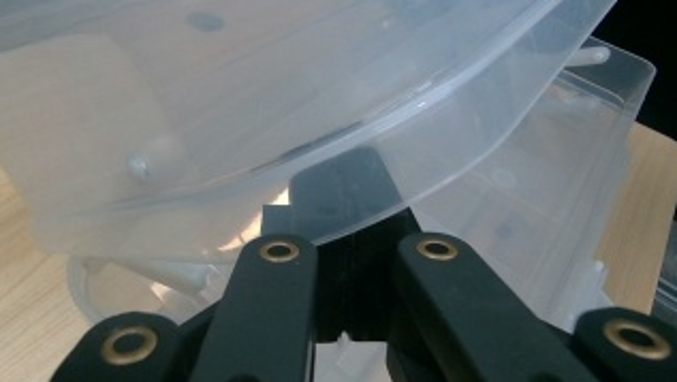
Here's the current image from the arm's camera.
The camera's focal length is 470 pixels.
Q: From where this photo was taken, how far away is the spot at pixel [280, 289] (cm)? A rough figure will do. Answer in JSON.
A: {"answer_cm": 7}
Q: how far the spot at pixel [347, 255] from the spot at pixel [571, 84]
Answer in cm. A rough figure will do. Answer in JSON.
A: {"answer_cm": 56}
Q: What distance is the spot at pixel [1, 291] from the camera at (cm)? A rough figure will do. Answer in JSON.
A: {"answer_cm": 27}
Q: Range to the spot at pixel [449, 299] (cm)? A rough figure will do. Answer in JSON.
A: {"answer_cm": 7}
